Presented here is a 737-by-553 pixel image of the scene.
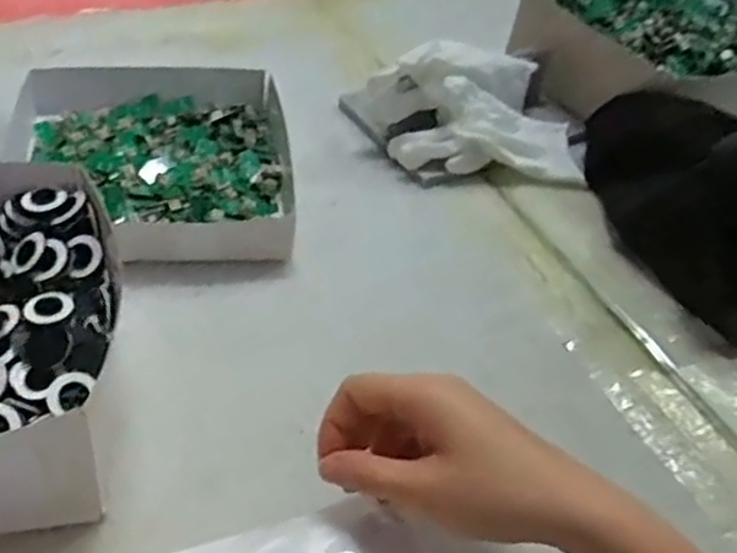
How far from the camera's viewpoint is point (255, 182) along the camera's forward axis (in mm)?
611

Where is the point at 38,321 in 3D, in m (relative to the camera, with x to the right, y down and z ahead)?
(-0.185, 0.025, 0.420)

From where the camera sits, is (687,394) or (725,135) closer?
(687,394)

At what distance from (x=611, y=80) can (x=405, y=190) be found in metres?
0.238

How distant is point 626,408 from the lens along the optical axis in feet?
1.694

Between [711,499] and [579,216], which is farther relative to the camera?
[579,216]

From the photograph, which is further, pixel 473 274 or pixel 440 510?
pixel 473 274

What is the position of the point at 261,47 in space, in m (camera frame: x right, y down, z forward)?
(-0.108, -0.231, 0.776)

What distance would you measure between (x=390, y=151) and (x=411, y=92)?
55 mm

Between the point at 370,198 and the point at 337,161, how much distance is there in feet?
0.202

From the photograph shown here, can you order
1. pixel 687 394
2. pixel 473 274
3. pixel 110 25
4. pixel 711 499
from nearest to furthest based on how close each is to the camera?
1. pixel 711 499
2. pixel 687 394
3. pixel 473 274
4. pixel 110 25

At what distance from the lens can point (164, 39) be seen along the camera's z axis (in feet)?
2.552

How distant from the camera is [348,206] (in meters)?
0.616

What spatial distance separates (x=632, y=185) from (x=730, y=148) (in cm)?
12.7

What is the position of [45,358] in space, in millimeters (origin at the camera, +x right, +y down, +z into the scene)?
(-174, 44, 404)

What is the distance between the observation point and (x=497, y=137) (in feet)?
2.202

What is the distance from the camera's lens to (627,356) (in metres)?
0.557

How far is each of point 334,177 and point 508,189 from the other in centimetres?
14.8

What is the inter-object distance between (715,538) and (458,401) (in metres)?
0.208

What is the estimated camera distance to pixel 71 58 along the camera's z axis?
0.733 meters

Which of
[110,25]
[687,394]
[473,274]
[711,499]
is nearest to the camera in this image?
[711,499]

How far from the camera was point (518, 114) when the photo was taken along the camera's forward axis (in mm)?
711

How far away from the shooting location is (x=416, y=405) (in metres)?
0.369
